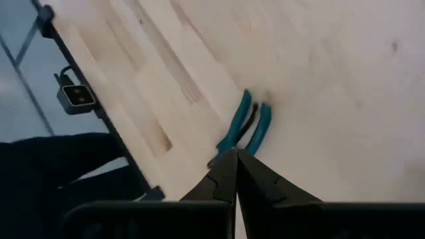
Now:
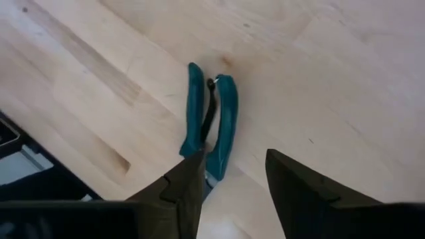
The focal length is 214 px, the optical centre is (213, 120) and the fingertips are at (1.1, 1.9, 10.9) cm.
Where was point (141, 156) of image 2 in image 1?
[184, 142]
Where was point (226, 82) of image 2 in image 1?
[266, 110]
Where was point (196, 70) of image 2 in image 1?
[248, 95]
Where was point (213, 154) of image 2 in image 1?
[243, 152]
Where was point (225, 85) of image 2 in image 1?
[265, 111]
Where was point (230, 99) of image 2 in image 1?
[265, 121]
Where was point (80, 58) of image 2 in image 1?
[166, 61]
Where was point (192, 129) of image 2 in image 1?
[232, 132]
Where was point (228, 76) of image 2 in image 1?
[269, 105]
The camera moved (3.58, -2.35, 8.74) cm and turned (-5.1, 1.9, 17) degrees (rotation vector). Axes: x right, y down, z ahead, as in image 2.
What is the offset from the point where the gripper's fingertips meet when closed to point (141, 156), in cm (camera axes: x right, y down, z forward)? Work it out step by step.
In image 1: (184, 142)
Lens distortion: small
Without the rotation = (184, 142) rotated by (5.1, -1.9, -17) degrees = (182, 132)
Disparity in x = 182 - 141 = 41 px
Pixels from centre = 182 - 213 = -31 px
Depth = (focal length × move right - pixels from centre × move ahead) / disparity = (214 × 3.58 - (-31) × 8.74) / 41 = (766.12 - (-270.94)) / 41 = 1037.06 / 41 = 25.3 cm
Right of the camera = (x - centre x) × depth / focal length = (141 - 213) × 25.3 / 214 = -8.5 cm
Down from the camera = (y - centre y) × depth / focal length = (156 - 120) × 25.3 / 214 = 4.3 cm
From the fingertips = (right, down, depth) - fingertips = (-8.5, 4.3, 25.3) - (1.1, 1.9, 10.9) = (-9.6, 2.4, 14.4) cm
Would closing now pinch that exact spot? no
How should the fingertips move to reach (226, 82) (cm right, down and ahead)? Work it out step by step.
In image 1: (266, 110)
Lens distortion: small
Without the rotation = (266, 110) rotated by (5.1, -1.9, -17) degrees = (251, 77)
Disparity in x = 251 - 226 = 25 px
Pixels from centre = 251 - 213 = 38 px
Depth = (focal length × move right - pixels from centre × move ahead) / disparity = (214 × 3.58 - 38 × 8.74) / 25 = (766.12 - 332.12) / 25 = 434 / 25 = 17.4 cm
Right of the camera = (x - centre x) × depth / focal length = (226 - 213) × 17.4 / 214 = 1.1 cm
Down from the camera = (y - centre y) × depth / focal length = (82 - 120) × 17.4 / 214 = -3.1 cm
From the fingertips = (right, down, depth) - fingertips = (1.1, -3.1, 17.4) - (1.1, 1.9, 10.9) = (0.0, -5.0, 6.5) cm
Would closing now pinch that exact spot? no
